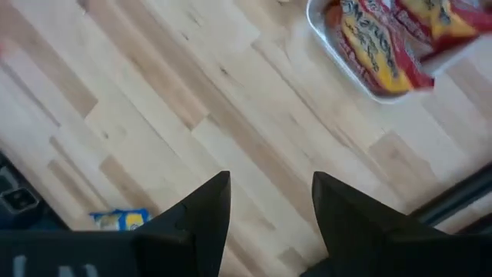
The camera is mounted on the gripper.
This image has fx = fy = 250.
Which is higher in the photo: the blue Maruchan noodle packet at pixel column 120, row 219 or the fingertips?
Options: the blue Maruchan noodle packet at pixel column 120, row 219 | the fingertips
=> the fingertips
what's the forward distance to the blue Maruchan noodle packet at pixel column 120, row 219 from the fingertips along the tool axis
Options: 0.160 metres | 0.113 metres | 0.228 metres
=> 0.228 metres
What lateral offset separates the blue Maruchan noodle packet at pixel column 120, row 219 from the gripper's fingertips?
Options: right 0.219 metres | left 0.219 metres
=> left 0.219 metres
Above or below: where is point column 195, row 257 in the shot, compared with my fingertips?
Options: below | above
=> below
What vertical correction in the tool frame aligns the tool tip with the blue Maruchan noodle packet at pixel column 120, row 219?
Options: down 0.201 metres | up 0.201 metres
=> down 0.201 metres
